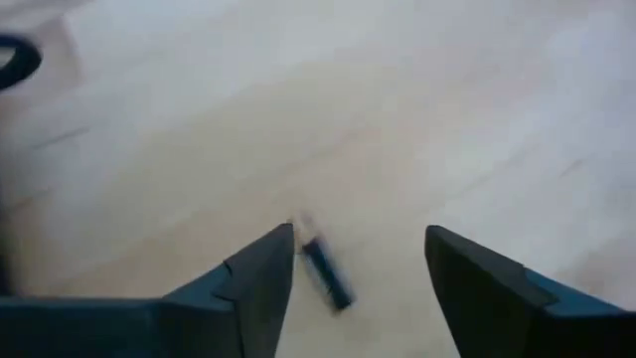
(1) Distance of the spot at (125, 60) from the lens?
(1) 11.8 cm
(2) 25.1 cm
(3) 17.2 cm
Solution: 3
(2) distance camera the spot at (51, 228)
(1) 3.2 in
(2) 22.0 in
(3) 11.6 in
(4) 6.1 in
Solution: 4
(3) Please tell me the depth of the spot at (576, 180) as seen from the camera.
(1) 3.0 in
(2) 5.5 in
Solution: 2
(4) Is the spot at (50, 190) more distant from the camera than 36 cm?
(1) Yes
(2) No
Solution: 2
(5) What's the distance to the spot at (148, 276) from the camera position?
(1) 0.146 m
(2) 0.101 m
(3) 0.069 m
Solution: 1
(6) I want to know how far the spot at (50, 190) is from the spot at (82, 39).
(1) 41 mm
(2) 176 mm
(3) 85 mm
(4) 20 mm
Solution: 3
